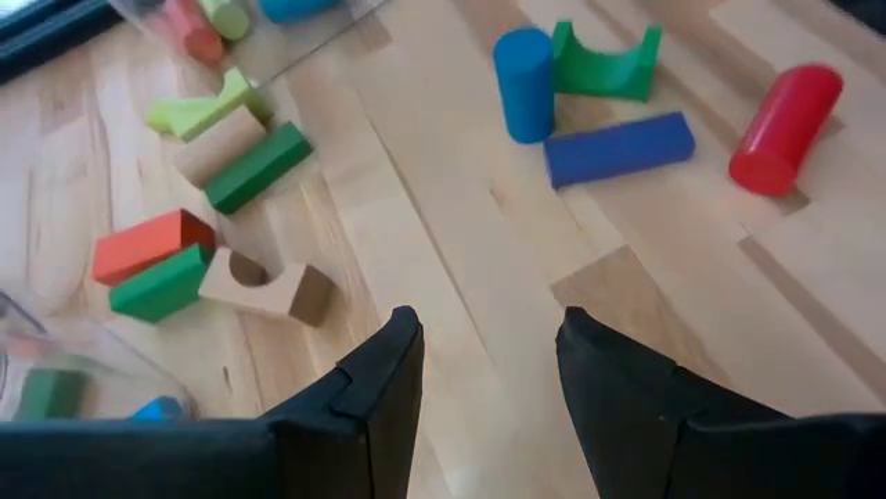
To carry something from the blue cylinder @ (523, 49) over to the red cylinder @ (805, 92), which direction in the camera image does the arm travel, left or right? Right.
If the robot visits the blue cylinder @ (523, 49) first and then the red cylinder @ (805, 92), which way does it travel between them, left or right? Right.
